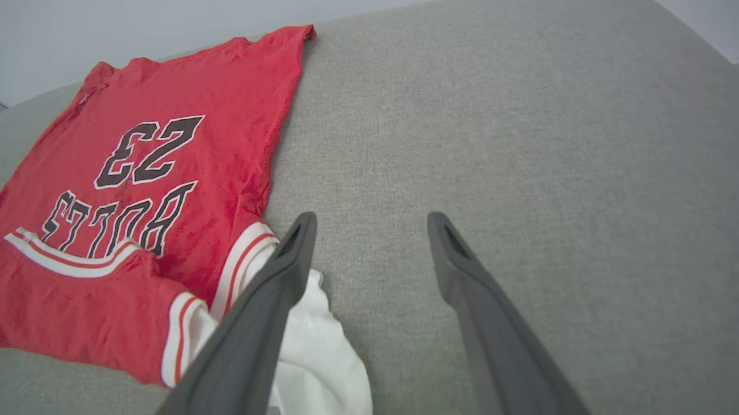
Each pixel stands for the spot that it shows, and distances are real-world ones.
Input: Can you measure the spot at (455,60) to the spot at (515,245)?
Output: 18.6 centimetres
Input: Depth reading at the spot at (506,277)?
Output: 16.1 centimetres
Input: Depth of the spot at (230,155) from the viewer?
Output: 24.0 centimetres
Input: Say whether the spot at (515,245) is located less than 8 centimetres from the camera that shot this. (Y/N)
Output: N
